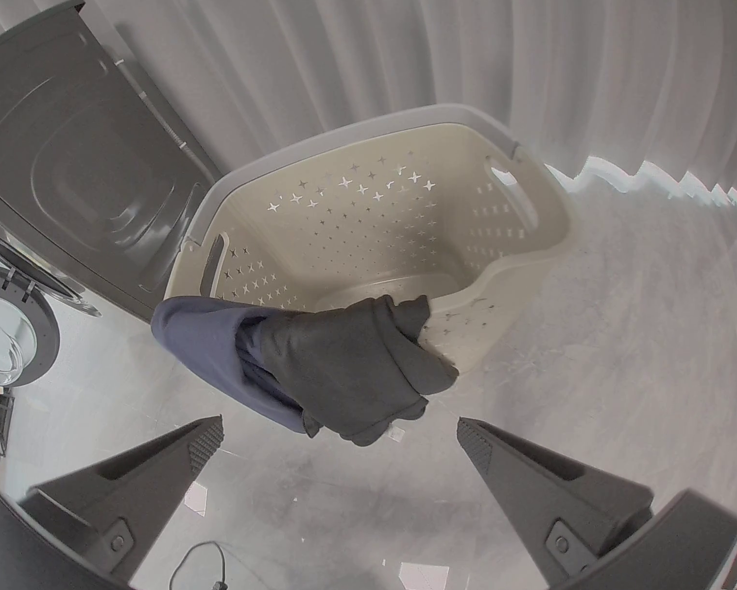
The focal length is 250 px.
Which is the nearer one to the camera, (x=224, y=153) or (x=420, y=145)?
(x=420, y=145)

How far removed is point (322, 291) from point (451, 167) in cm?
37.9

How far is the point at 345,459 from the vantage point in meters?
0.412

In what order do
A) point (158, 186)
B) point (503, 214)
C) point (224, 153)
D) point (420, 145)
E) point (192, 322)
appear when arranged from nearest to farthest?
point (192, 322)
point (503, 214)
point (420, 145)
point (158, 186)
point (224, 153)

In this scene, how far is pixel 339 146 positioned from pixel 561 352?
525 mm

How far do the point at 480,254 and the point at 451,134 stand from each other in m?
0.179

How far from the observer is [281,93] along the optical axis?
507 mm

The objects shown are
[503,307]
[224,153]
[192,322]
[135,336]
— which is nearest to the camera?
[192,322]

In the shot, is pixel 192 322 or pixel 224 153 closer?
pixel 192 322

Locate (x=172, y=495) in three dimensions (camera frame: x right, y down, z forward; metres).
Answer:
(-0.062, 0.068, 0.053)

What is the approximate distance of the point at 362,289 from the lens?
1.937 feet

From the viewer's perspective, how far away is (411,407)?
0.340 metres

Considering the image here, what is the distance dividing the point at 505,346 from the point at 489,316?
0.949ft

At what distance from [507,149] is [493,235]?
0.385 ft

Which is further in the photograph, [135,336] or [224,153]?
[135,336]

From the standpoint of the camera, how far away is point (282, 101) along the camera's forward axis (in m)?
0.525

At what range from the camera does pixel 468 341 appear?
0.892ft

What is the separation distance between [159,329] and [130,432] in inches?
29.53

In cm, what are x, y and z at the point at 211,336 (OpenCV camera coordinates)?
(-12.0, 3.2, 17.0)

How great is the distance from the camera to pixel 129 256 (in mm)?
346

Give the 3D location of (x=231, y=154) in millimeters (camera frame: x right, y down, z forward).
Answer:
(-405, -434, 633)

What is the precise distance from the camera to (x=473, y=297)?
175 millimetres

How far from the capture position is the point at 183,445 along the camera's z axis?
0.063m
